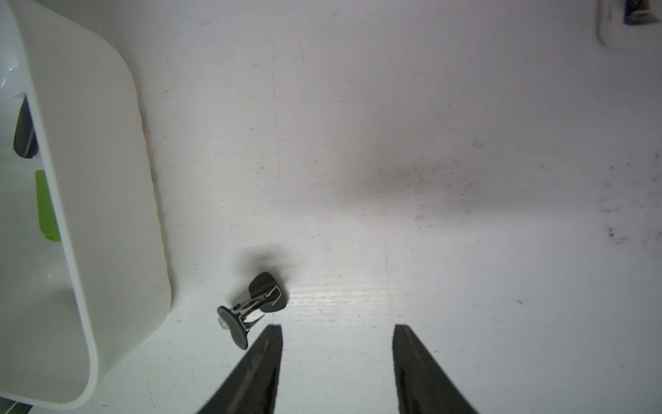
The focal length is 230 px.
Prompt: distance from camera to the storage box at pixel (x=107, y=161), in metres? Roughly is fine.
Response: 0.15 metres

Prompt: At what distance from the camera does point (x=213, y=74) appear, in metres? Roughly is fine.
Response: 0.16 metres

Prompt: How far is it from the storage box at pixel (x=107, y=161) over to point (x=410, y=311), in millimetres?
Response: 217 millimetres

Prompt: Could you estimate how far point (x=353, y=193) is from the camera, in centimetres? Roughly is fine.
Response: 15 centimetres

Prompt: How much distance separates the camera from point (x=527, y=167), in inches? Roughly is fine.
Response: 5 inches

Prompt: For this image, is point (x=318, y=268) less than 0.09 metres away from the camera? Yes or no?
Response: No

